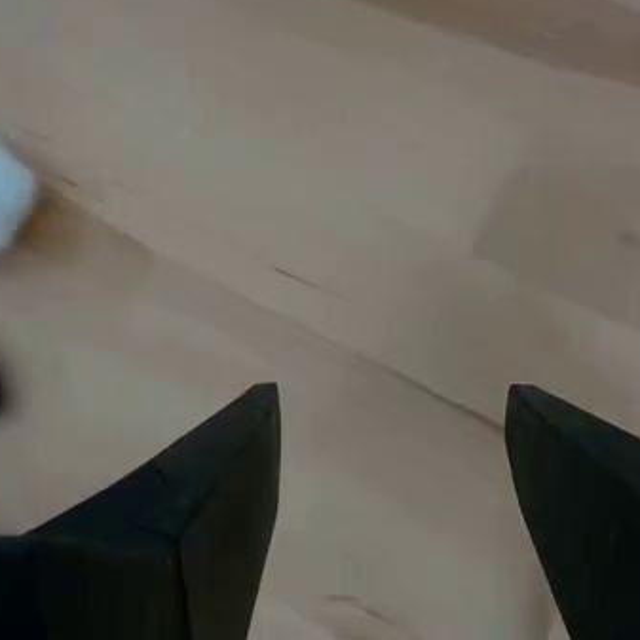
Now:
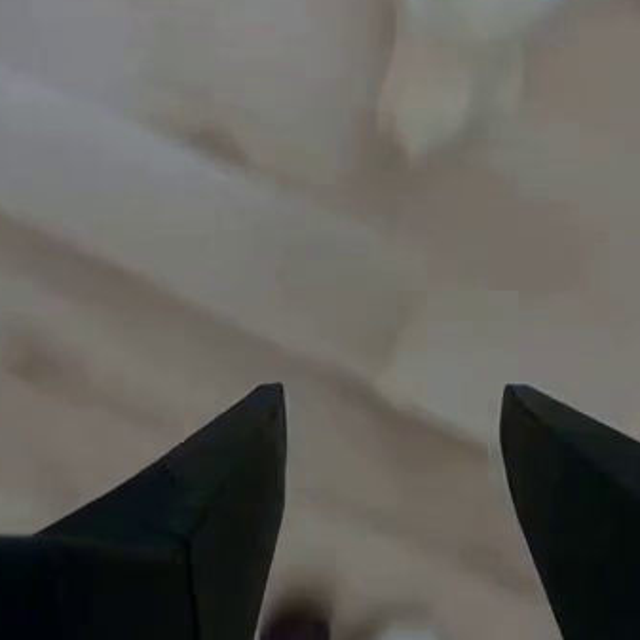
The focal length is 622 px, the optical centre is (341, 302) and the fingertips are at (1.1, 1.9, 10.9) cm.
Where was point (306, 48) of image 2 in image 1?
[464, 598]
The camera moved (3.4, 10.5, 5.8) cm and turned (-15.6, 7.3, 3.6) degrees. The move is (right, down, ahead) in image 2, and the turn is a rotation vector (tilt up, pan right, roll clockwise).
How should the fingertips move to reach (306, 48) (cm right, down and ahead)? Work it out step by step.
Match in image 1: (464, 598)
Lens distortion: small
With the camera's turn undone = (464, 598) rotated by (15.6, -7.3, -3.6) degrees = (388, 402)
Disparity in y = 402 - 48 = 354 px
Pixels from centre = 402 - 302 = 100 px
Depth = (focal length × move down - pixels from centre × move ahead) / disparity = (622 × 10.5 - 100 × 5.8) / 354 = (6531 - 580) / 354 = 5951 / 354 = 16.8 cm
Right of the camera = (x - centre x) × depth / focal length = (306 - 341) × 16.8 / 622 = -0.9 cm
Down from the camera = (y - centre y) × depth / focal length = (48 - 302) × 16.8 / 622 = -6.9 cm
From the fingertips = (right, down, depth) - fingertips = (-0.9, -6.9, 16.8) - (1.1, 1.9, 10.9) = (-2.0, -8.8, 5.9) cm
Between the fingers? no
